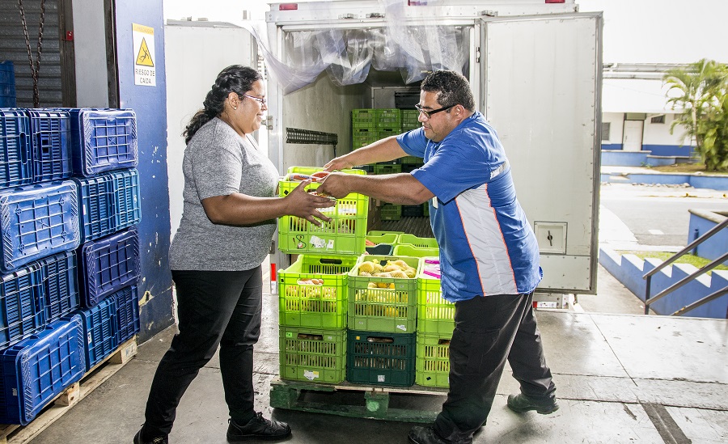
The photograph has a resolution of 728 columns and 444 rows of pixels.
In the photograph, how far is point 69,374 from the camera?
3.47 meters

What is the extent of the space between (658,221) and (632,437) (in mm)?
17304

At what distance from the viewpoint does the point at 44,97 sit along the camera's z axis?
4496 mm

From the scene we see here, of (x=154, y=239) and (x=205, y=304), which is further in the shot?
(x=154, y=239)

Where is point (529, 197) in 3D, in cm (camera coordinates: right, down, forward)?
(147, -22, 501)

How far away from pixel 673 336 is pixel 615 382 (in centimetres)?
134

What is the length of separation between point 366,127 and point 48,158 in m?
6.16

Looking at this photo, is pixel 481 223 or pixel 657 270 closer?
pixel 481 223

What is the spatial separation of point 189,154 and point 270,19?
2900 millimetres

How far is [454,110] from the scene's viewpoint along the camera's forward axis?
9.42 feet

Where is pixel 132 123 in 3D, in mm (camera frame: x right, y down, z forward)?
(-1724, -734, 4184)

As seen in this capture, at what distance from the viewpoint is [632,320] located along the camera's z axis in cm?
549

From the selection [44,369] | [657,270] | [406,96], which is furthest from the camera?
[406,96]

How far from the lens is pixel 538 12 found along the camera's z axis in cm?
486

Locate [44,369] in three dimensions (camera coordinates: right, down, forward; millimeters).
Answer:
(-1818, 837, 3195)

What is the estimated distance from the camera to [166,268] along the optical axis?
16.5ft

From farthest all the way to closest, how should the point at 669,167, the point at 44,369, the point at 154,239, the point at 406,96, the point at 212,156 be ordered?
1. the point at 669,167
2. the point at 406,96
3. the point at 154,239
4. the point at 44,369
5. the point at 212,156

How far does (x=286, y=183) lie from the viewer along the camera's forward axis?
10.4ft

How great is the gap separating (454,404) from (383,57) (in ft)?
11.7

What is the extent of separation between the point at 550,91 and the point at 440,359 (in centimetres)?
262

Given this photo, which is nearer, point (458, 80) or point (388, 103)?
point (458, 80)

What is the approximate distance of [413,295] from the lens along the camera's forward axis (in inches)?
139

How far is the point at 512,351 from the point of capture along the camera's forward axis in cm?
343
